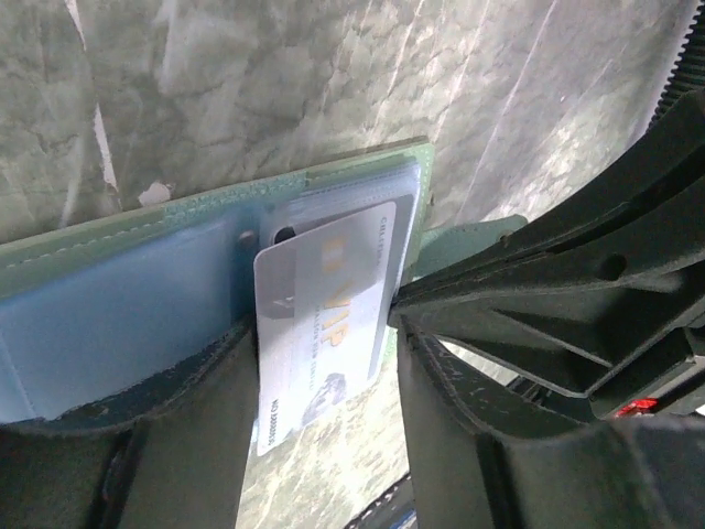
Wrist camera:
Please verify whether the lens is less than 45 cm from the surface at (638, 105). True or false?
True.

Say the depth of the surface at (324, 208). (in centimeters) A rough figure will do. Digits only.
14

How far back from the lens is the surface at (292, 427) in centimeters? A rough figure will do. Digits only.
18

